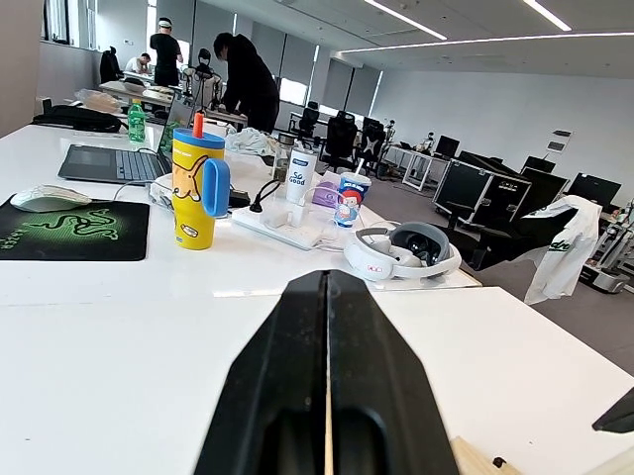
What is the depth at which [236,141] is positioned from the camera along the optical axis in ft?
5.186

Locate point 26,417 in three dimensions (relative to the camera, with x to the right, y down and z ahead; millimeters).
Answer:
(-259, 138, 256)

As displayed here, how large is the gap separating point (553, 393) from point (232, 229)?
0.683 metres

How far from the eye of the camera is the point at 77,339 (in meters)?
0.341

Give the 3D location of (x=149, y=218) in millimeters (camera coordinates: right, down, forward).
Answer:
(-383, -90, 660)

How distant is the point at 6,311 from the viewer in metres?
0.350

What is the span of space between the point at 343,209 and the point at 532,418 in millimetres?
652

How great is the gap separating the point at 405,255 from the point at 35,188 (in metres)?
0.762

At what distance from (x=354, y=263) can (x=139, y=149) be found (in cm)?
93.0

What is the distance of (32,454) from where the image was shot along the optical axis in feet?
0.764

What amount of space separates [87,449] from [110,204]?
0.577 metres

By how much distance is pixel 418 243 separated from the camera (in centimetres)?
78.7

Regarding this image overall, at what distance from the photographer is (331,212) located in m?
1.021

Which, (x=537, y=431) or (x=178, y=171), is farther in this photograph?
(x=178, y=171)

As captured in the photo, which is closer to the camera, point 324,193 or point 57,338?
point 57,338

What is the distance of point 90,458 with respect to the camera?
24.3 cm

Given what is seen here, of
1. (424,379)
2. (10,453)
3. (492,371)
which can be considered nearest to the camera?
(424,379)

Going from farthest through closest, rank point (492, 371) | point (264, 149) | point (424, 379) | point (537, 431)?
point (264, 149), point (492, 371), point (537, 431), point (424, 379)

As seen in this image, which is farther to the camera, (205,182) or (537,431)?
(205,182)

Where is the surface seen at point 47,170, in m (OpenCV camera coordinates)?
(-0.683, -0.220, 0.738)

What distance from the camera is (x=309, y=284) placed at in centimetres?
8.7

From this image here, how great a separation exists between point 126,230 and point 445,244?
2.213ft

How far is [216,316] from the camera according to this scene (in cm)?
43.3
